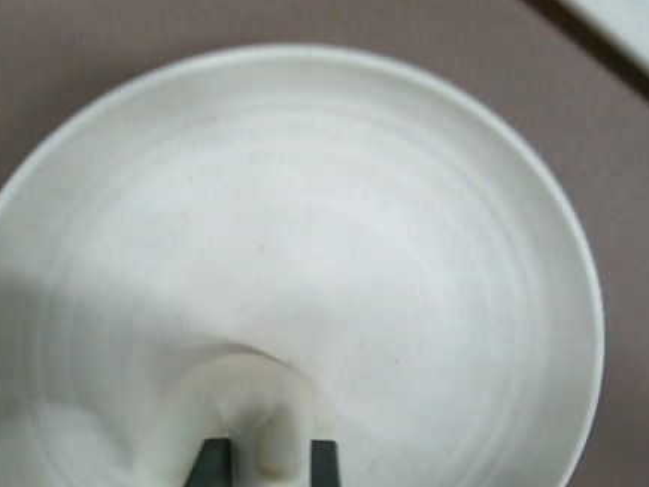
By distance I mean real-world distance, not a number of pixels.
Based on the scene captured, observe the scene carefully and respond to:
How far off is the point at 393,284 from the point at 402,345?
22mm

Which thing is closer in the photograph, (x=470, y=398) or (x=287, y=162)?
(x=287, y=162)

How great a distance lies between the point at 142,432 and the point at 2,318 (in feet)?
0.190

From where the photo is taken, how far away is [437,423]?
7.87 inches

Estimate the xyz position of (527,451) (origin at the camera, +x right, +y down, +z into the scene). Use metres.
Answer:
(0.069, 0.071, 0.194)

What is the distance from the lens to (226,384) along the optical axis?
17.8cm

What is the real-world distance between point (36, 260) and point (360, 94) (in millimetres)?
105

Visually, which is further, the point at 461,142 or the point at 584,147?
the point at 584,147

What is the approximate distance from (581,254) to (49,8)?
170 mm

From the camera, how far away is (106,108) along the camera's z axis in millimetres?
150

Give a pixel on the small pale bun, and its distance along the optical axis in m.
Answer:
(270, 425), 0.171 m

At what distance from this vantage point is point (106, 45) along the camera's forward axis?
0.167 meters

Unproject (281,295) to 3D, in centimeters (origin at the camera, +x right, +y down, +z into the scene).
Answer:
(-1.4, 1.7, 18.6)

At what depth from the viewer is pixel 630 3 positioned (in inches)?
7.25

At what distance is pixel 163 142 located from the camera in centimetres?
16.6

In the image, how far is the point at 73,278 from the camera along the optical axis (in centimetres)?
17.2

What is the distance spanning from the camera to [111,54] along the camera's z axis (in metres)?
0.168
